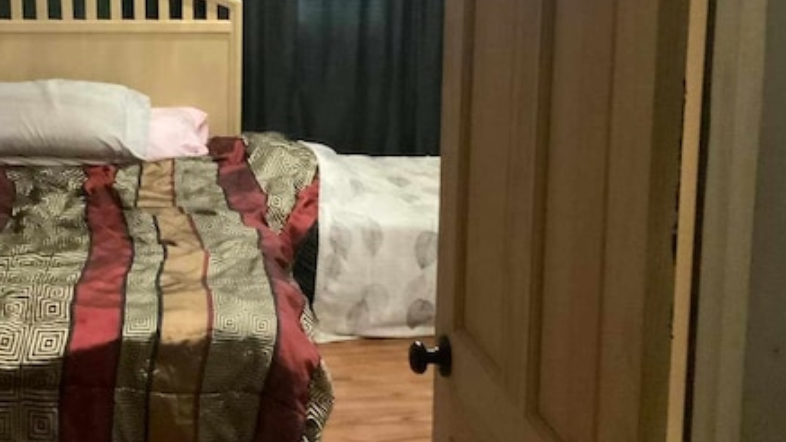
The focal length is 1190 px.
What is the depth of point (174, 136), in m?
5.047
